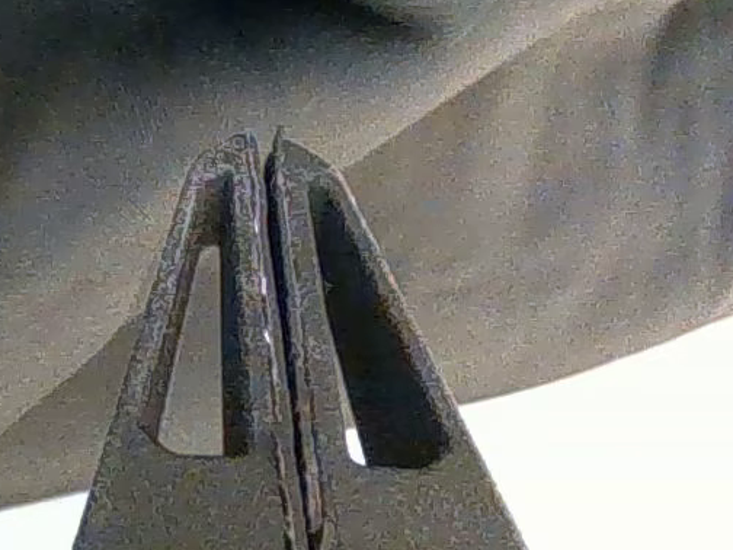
Guess how far the spot at <685, 189> is from the lens. Tell me briefly.
=> Approximately 37.7 centimetres.
is the spot at <514, 294> nearer to camera compared to the spot at <566, 422>
Write 1 for yes and 0 for no.
=> 1
From where this photo was taken, how far away is the spot at <602, 540>? Tell me briefly.
=> Roughly 48.0 centimetres.
Please tell me the depth of the spot at <576, 320> as seen from the camera. Tell me briefly.
=> 34.2 centimetres, roughly.
